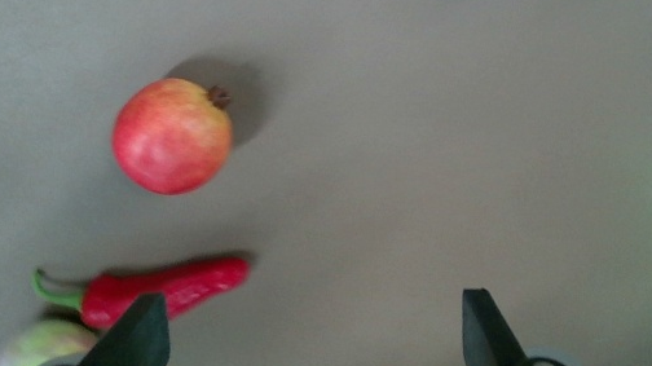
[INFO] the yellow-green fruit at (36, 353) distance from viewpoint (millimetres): 369
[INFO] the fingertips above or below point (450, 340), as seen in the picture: above
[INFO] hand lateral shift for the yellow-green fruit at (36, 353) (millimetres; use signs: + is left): +219
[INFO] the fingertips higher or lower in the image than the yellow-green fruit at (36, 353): higher
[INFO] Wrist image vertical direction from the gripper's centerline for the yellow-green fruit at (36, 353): down
